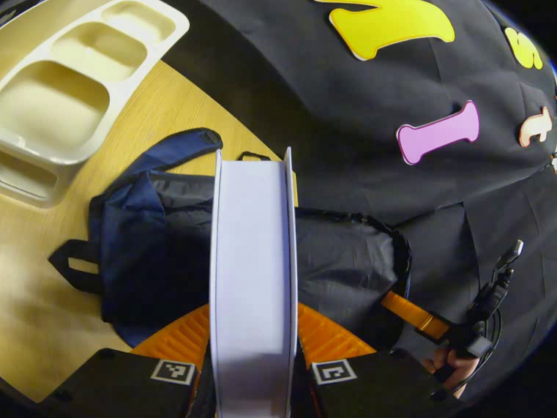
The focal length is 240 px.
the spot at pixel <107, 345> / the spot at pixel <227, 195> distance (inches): 10.7
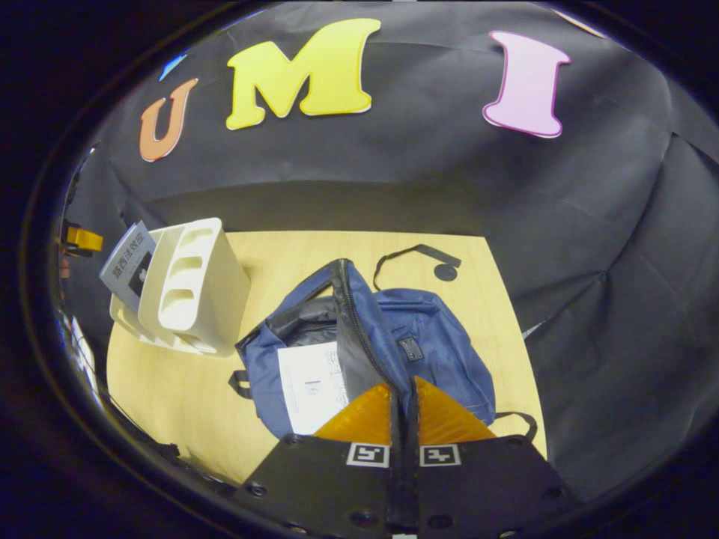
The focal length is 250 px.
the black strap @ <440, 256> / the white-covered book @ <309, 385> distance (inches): 17.7
